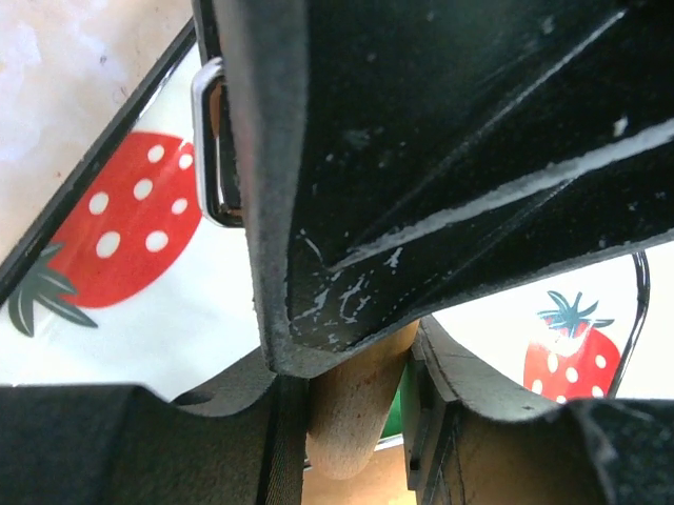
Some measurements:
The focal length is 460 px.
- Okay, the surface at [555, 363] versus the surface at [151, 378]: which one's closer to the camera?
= surface at [151, 378]
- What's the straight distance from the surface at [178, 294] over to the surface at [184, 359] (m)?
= 0.024
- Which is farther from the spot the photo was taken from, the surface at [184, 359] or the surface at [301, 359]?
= surface at [184, 359]
